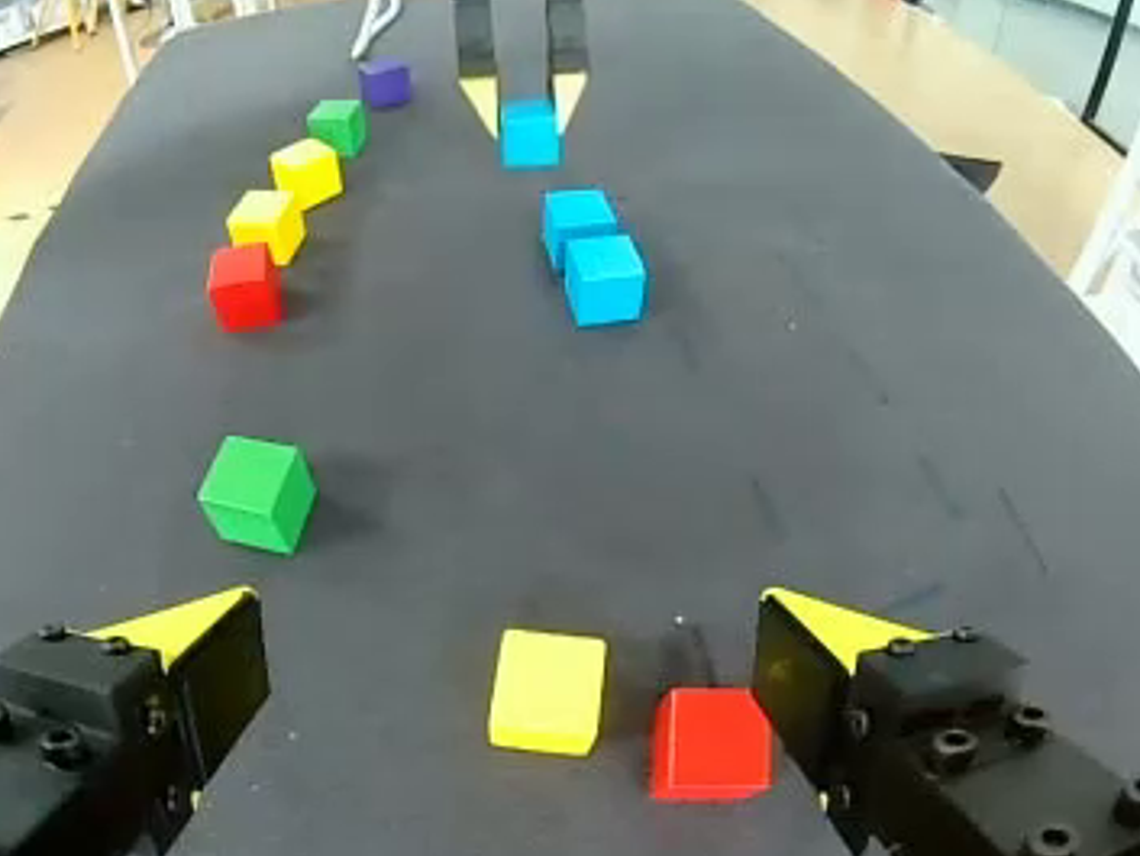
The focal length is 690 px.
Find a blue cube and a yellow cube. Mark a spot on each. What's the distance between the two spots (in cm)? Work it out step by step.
Blue cube: at (602, 269), depth ≈ 30.3 cm
Yellow cube: at (553, 676), depth ≈ 17.7 cm
Gap in the image plane ≈ 13.2 cm
Depth gap = 30.3 - 17.7 = 12.6 cm
Straight-line distance = √(gap in the image plane² + depth gap²) = √(13.2² + 12.6²) = 18.2 cm
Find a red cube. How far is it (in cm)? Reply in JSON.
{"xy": [712, 754], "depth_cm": 16.1}
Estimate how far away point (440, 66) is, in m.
0.541
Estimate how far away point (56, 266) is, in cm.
35.7
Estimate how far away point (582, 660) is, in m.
0.180
